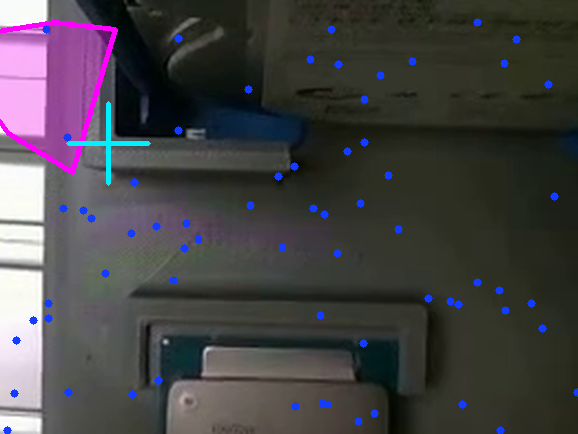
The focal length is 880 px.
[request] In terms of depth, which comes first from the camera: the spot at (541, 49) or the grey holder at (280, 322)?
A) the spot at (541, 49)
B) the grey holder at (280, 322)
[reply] A)
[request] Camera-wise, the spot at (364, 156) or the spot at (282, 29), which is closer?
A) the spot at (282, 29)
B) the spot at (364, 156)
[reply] A)
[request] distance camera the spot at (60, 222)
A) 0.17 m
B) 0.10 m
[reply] A)
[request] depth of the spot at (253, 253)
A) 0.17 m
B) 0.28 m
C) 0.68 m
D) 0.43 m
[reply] A)
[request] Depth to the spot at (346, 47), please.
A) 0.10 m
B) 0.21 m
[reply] A)
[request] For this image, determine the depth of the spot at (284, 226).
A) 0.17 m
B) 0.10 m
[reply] A)
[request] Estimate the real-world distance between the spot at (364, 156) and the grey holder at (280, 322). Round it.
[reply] 0.04 m
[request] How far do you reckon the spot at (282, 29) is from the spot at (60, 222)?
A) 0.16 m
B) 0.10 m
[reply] B)
